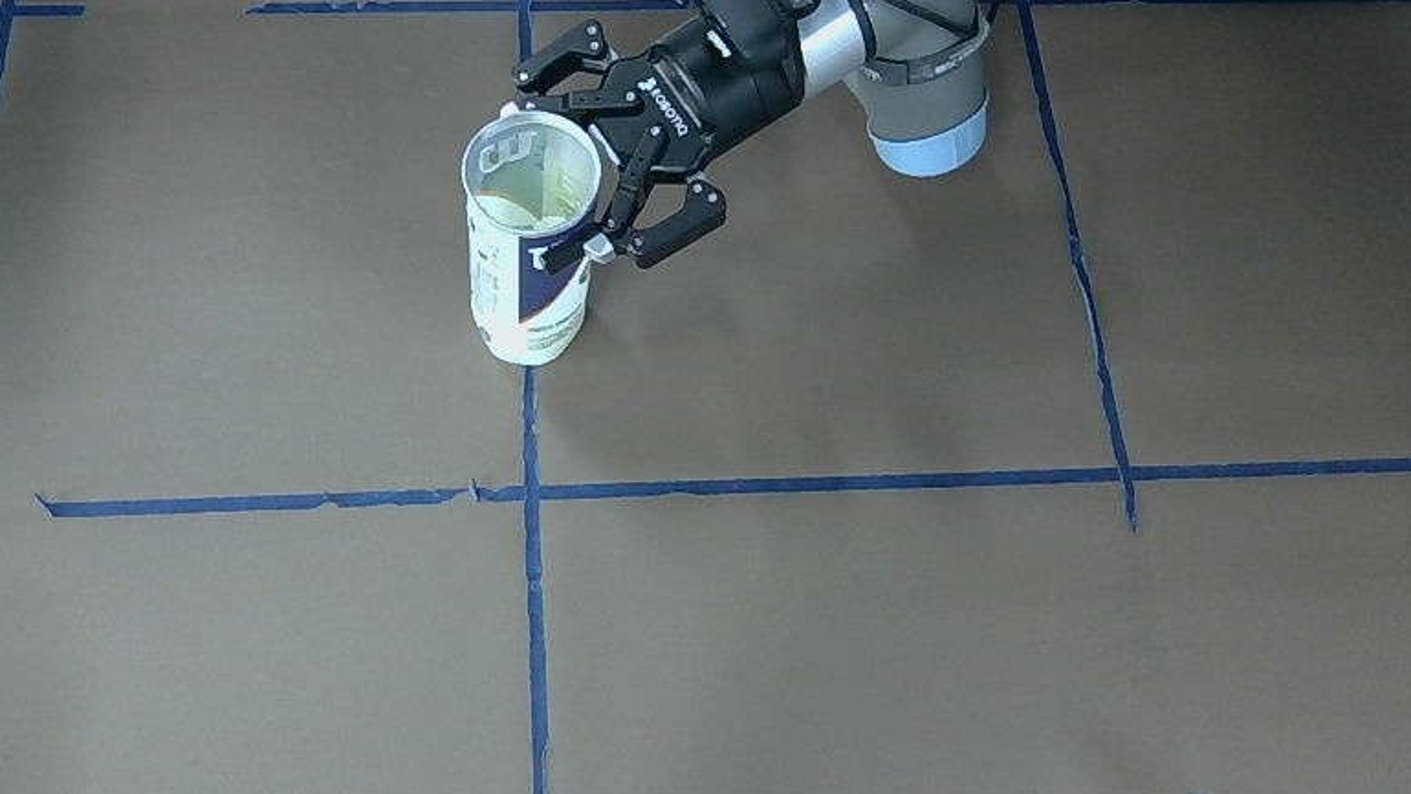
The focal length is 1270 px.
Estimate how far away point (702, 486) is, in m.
0.841
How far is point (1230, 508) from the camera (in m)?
0.851
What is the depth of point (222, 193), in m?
0.918
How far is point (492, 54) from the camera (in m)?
0.973
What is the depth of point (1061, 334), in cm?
89.4
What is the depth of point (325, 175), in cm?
92.6
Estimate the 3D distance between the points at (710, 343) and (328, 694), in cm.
33.9
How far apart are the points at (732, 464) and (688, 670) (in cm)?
13.9
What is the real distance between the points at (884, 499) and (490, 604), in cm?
26.8
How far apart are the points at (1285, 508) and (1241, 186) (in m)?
0.255
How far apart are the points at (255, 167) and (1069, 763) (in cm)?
67.8
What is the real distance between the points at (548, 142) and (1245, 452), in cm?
52.5
